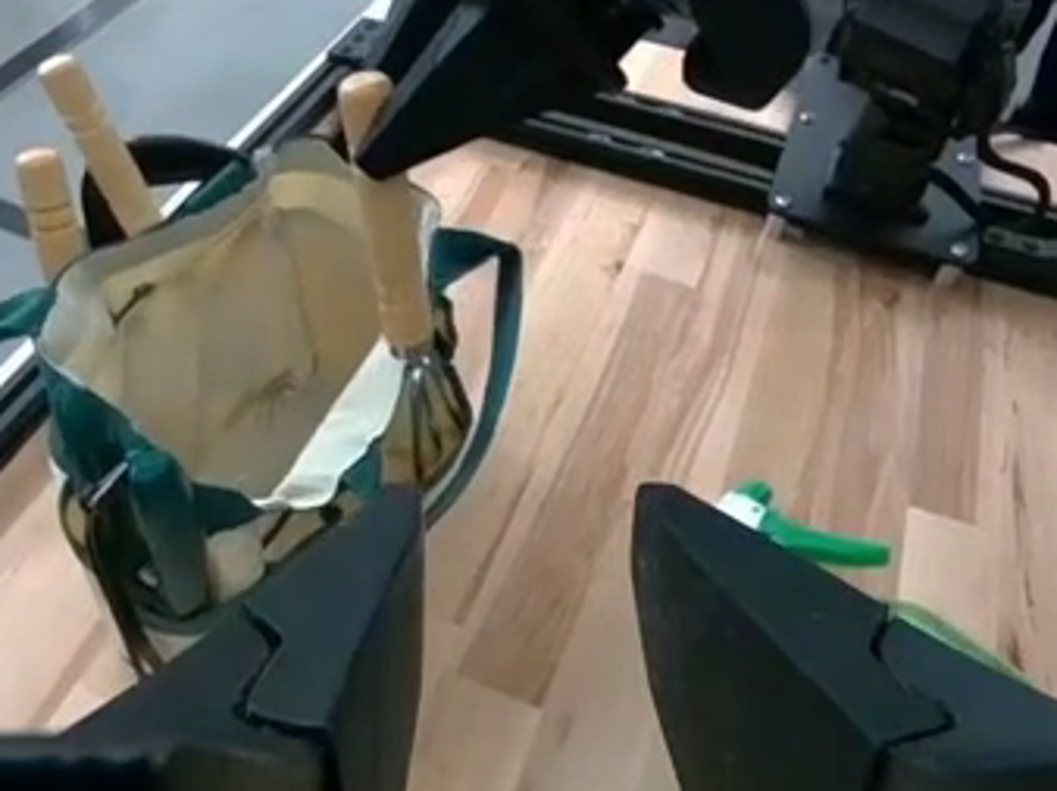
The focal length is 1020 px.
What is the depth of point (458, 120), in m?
0.303
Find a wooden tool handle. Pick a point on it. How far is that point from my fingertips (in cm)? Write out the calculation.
Where the fingertips would meet: at (536, 548), depth ≈ 11.0 cm
Wooden tool handle: at (42, 173), depth ≈ 36.8 cm
Forward = object depth - fingertip depth = 36.8 - 11.0 = 25.8 cm
Right of the fingertips ≈ -15.6 cm
Down from the fingertips ≈ -9.1 cm
Straight-line distance = √(forward² + right² + down²) = √(25.8² + (-15.6)² + (-9.1)²) = 31.5 cm
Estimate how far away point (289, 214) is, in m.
0.456
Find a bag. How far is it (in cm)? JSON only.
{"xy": [217, 361], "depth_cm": 47.0}
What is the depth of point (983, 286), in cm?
62.6
